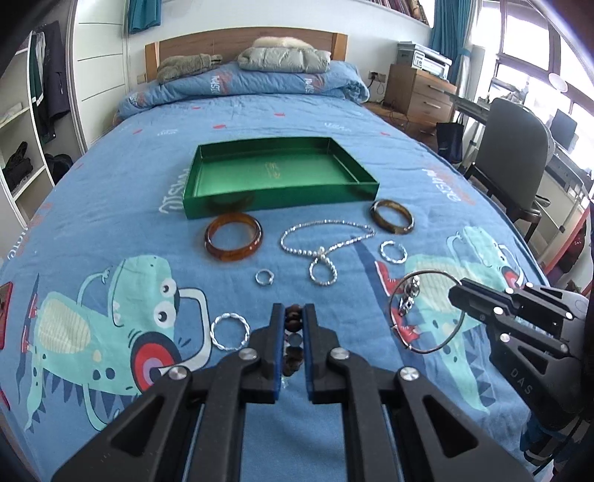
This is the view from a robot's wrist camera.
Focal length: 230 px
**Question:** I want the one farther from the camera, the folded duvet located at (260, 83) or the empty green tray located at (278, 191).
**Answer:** folded duvet

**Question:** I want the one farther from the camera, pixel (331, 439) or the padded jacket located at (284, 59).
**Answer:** padded jacket located at (284, 59)

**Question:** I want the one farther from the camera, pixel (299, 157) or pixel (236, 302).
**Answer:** pixel (299, 157)

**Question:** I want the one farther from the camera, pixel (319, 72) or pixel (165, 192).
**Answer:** pixel (319, 72)

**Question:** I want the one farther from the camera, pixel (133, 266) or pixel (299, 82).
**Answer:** pixel (299, 82)

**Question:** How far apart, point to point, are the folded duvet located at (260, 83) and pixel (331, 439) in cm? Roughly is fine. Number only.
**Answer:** 143

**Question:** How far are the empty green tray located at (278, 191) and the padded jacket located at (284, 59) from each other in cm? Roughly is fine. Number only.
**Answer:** 119

